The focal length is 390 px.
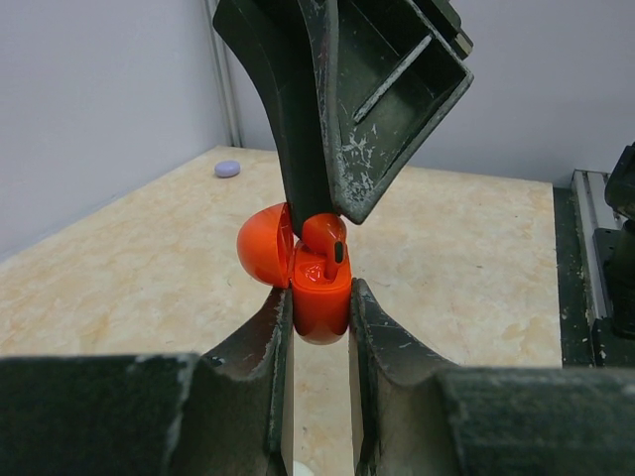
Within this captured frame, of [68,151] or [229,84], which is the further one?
[229,84]

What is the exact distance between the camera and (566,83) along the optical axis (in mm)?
615

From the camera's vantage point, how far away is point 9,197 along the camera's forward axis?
21.55 inches

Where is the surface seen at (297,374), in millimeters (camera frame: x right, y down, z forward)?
(-23, 125, 355)

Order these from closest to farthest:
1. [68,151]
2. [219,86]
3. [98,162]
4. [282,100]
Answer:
[282,100] → [68,151] → [98,162] → [219,86]

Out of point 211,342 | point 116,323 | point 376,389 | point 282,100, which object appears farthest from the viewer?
point 116,323

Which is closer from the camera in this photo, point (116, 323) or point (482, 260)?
point (116, 323)

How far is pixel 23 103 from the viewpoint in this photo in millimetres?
539

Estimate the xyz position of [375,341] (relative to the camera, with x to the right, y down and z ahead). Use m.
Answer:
(0.012, 0.023, 0.087)

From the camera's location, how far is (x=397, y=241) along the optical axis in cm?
52.9

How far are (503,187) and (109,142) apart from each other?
67.9 centimetres

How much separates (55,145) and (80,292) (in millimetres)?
262

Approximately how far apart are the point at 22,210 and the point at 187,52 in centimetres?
43.3

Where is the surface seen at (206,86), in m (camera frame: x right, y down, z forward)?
(-0.256, -0.336, 0.852)

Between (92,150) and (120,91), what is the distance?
4.51 inches

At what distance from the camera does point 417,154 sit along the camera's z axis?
0.778 meters

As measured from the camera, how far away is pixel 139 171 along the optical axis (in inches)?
29.06

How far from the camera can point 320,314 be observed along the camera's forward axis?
12.4 centimetres

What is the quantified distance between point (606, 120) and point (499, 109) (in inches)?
6.40

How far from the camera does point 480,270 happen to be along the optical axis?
18.33 inches

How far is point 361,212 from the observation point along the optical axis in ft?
0.422

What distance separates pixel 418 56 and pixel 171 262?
1.486 ft

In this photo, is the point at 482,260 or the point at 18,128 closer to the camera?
the point at 482,260
